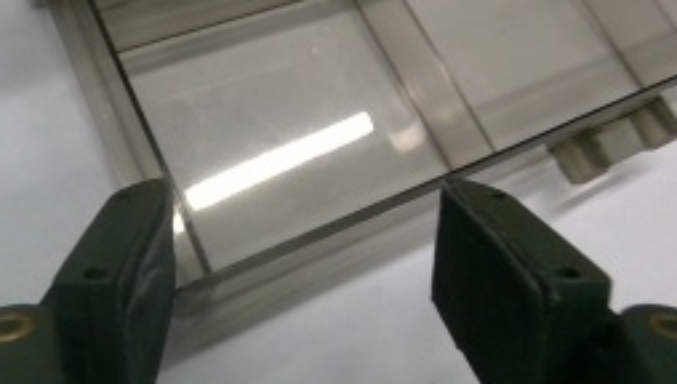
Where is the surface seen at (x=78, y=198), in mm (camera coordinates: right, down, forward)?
(-59, 2, 124)

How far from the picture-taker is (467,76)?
0.553ft

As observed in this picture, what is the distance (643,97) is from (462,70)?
0.044 meters

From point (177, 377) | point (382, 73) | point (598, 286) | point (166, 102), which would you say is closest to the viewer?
point (598, 286)

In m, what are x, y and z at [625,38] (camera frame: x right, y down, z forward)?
(0.087, -0.047, 0.192)

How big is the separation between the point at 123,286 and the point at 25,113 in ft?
0.273

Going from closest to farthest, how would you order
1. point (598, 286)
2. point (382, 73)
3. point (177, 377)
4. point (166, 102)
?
point (598, 286), point (177, 377), point (166, 102), point (382, 73)

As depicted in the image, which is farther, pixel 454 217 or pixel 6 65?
pixel 6 65

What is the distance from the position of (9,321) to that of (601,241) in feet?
0.473

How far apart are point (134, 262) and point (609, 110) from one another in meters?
0.117

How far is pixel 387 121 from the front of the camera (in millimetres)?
155

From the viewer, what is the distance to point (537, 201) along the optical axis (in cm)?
16.0

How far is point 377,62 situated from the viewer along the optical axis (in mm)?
161

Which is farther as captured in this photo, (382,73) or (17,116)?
(382,73)

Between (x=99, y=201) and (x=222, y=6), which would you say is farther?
(x=222, y=6)

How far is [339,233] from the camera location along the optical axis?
0.137m

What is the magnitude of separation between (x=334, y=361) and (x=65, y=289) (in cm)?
7.6

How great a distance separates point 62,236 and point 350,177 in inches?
2.74

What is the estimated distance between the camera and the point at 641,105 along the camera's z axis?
154 millimetres

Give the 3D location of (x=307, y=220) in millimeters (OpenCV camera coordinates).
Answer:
(-8, 7, 138)

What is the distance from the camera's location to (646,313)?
0.072m

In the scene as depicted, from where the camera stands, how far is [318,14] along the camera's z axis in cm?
16.2

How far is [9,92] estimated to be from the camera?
5.02 inches
